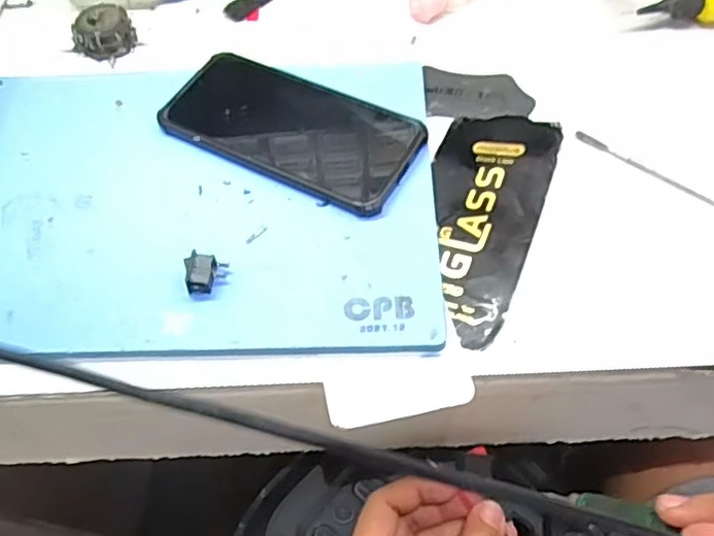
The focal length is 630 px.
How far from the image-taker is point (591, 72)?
1.447ft

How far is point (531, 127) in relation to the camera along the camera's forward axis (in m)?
0.399

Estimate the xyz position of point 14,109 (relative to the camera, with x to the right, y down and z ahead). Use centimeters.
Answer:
(-24.1, -11.1, 43.6)

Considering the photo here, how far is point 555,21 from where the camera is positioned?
47.4 centimetres

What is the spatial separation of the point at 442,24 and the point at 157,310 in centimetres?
30.3

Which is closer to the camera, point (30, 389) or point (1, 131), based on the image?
point (30, 389)

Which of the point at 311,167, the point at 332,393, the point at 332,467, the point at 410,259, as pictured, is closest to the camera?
the point at 332,393

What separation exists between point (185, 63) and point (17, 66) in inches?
5.22

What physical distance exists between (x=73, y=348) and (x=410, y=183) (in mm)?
212

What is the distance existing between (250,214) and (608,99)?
25.0cm

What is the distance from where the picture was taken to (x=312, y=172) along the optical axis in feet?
1.269

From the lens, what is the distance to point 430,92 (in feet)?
1.423

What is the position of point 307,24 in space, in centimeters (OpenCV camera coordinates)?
(-3.8, -18.9, 48.5)

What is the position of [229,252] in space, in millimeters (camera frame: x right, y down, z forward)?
(-74, -9, 360)

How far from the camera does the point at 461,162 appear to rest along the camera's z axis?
39.9 centimetres

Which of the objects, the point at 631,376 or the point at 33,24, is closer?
the point at 631,376

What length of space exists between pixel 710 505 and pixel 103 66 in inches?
18.20

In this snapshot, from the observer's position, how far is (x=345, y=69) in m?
0.446

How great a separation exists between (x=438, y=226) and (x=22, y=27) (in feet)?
1.254

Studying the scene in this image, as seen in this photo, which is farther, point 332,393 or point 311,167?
point 311,167

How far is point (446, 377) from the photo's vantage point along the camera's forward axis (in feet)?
1.057

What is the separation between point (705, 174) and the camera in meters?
0.387

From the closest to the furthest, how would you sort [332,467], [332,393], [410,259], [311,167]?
[332,393] → [410,259] → [311,167] → [332,467]
